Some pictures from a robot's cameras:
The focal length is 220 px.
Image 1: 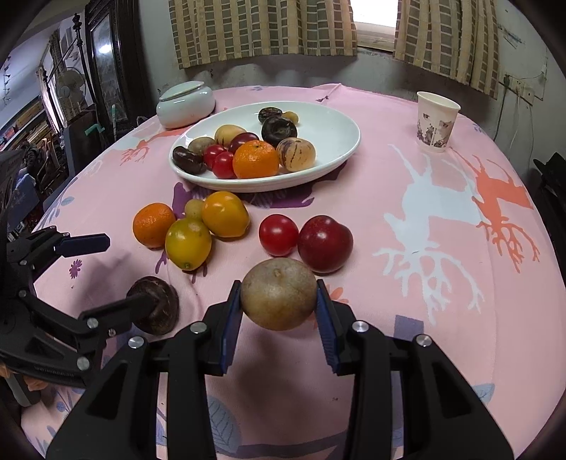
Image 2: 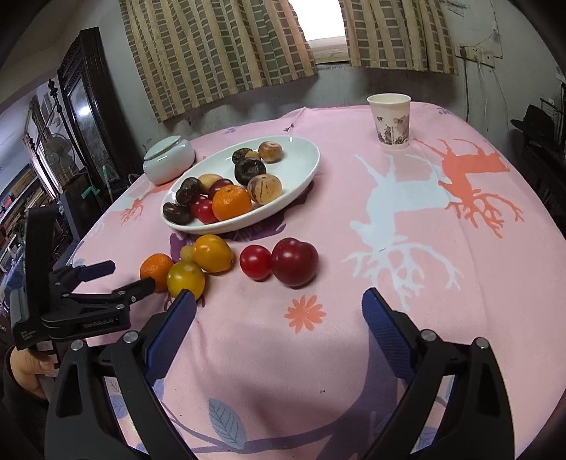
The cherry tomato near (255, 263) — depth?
189 millimetres.

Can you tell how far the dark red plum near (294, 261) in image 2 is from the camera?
170 millimetres.

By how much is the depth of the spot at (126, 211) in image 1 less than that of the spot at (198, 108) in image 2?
779 millimetres.

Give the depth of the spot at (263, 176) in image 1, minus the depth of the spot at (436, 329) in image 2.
87 millimetres.

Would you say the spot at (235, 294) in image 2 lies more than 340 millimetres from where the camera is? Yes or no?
No.

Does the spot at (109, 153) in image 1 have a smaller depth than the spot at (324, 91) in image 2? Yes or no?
Yes.

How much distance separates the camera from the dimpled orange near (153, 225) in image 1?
172 millimetres.

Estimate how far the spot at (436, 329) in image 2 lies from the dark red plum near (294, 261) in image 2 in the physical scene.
125 millimetres.

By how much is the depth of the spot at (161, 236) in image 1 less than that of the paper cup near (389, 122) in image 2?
94 millimetres.

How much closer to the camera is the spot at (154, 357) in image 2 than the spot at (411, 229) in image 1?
112 millimetres.

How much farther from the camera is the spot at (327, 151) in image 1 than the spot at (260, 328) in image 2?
97 millimetres.

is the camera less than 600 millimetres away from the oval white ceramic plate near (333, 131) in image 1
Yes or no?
Yes.

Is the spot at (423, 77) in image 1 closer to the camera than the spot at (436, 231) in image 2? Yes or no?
No.

